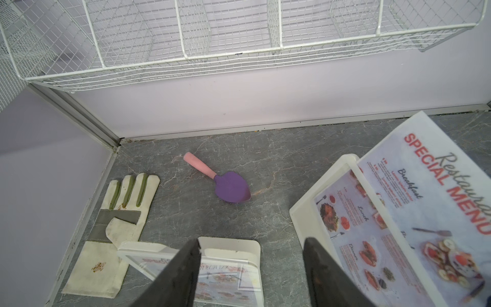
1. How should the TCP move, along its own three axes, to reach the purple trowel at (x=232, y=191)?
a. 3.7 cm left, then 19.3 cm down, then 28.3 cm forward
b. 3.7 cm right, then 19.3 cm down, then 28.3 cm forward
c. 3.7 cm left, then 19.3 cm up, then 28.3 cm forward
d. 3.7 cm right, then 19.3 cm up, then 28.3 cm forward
a
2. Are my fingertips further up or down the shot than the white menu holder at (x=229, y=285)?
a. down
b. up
b
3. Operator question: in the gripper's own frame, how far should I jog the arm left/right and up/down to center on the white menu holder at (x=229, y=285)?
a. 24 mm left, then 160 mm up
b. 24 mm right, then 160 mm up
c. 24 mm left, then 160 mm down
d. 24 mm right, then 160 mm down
c
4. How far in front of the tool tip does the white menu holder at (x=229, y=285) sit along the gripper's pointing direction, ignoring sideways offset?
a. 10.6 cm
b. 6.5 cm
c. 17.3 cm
b
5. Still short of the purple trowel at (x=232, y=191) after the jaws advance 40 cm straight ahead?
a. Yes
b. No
b
